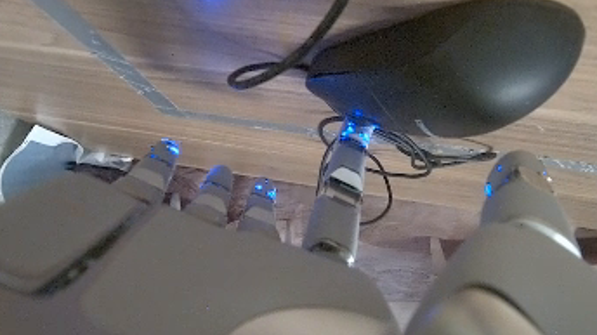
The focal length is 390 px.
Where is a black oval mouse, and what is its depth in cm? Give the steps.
Location: (445, 75)
Endpoints: (430, 10), (471, 134)
Size in pixels = √((471 - 430)² + (134 - 10)²) = 131 px
True size ≈ 4.8 cm
Depth = focal length × true size / size in pixels = 390 × 4.8 / 131 = 14.3 cm
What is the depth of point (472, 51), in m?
0.128
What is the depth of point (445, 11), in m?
0.132
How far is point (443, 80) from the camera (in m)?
0.136
